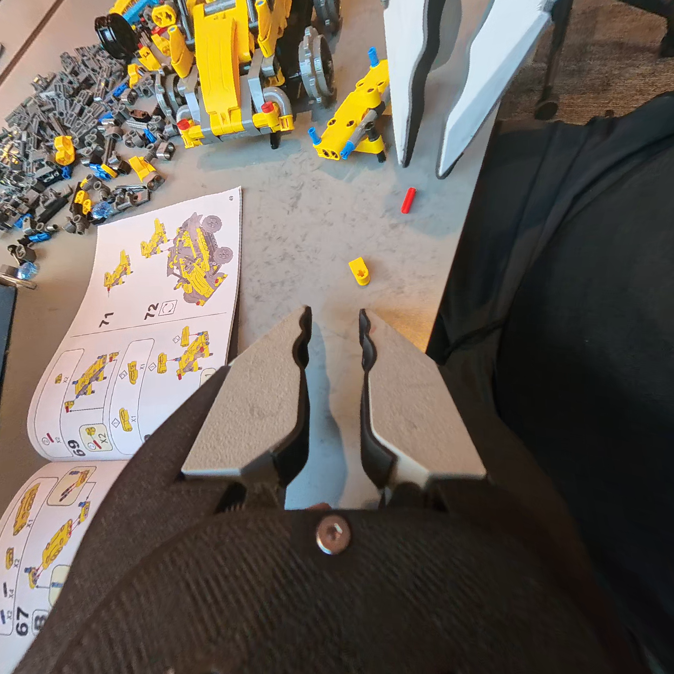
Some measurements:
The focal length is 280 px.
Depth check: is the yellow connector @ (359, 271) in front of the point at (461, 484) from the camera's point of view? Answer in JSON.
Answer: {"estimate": false}
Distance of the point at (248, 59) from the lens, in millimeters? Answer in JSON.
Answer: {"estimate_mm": 184}
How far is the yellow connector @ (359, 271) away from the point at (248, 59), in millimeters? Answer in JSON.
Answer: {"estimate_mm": 162}
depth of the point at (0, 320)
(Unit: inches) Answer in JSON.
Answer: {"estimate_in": 8.6}
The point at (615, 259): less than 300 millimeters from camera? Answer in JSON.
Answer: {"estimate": true}
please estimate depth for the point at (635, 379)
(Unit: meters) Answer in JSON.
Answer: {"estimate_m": 0.126}
